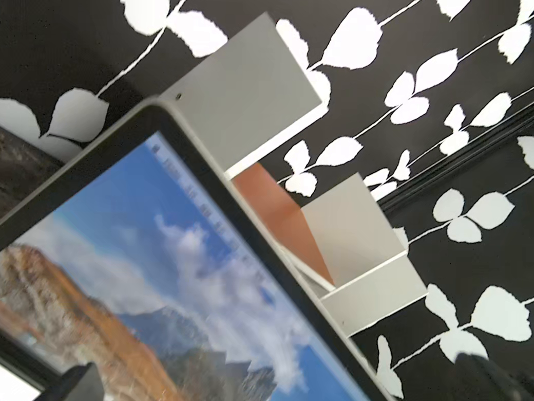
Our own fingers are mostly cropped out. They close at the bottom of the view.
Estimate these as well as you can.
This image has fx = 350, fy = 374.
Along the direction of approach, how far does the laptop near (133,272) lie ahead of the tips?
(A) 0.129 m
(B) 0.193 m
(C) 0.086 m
C
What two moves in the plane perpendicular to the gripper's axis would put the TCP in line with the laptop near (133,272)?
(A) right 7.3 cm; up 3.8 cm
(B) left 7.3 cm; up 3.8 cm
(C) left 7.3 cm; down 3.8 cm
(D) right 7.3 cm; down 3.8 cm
C
